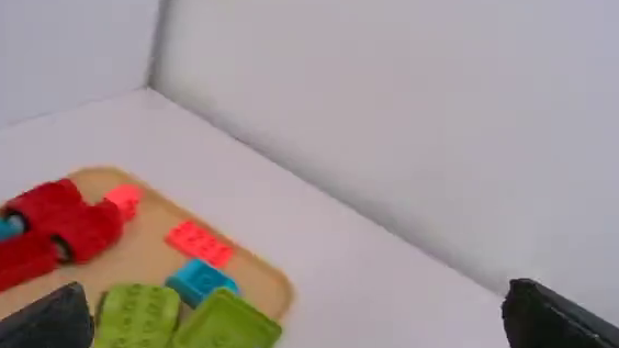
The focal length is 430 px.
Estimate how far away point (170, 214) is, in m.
0.463
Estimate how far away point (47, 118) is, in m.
0.540
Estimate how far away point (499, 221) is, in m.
0.534
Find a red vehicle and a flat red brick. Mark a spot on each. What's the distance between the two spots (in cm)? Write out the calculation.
Red vehicle: pixel (58, 216), depth ≈ 37.7 cm
Flat red brick: pixel (198, 242), depth ≈ 43.2 cm
Gap in the image plane ≈ 11.6 cm
Depth gap = 43.2 − 37.7 = 5.5 cm
Straight-line distance = √(gap in the image plane² + depth gap²) = √(11.6² + 5.5²) = 12.8 cm
